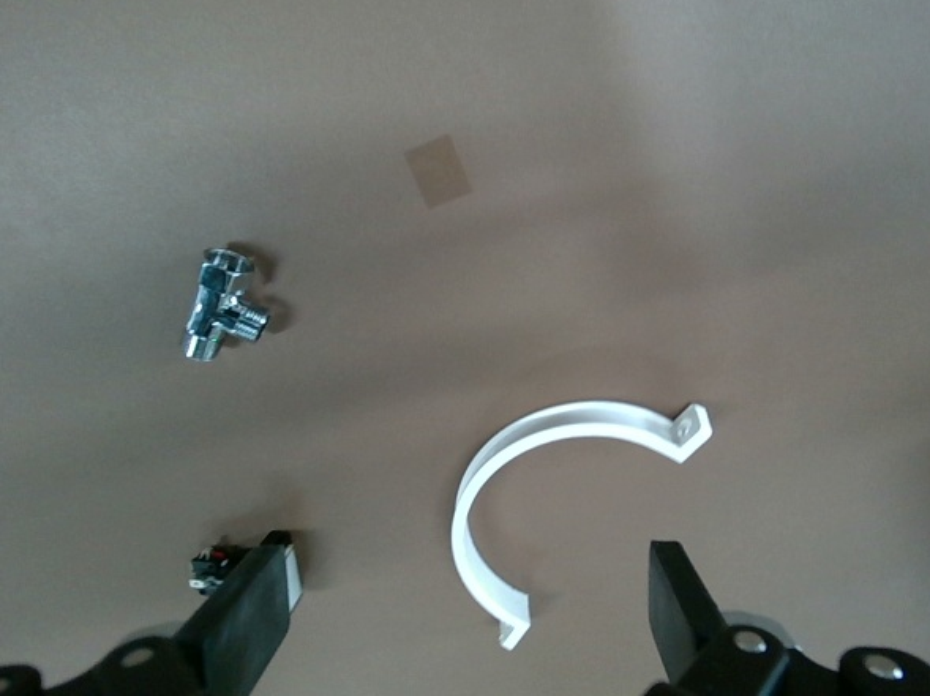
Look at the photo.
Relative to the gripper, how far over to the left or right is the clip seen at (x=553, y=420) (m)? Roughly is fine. right 0.03 m
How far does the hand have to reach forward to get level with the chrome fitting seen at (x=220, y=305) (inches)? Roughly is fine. 6 in
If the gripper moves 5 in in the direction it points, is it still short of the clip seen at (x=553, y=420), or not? yep
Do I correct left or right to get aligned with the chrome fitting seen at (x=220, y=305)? left
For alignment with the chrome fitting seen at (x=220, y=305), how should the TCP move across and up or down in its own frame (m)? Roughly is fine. left 0.14 m and up 0.06 m
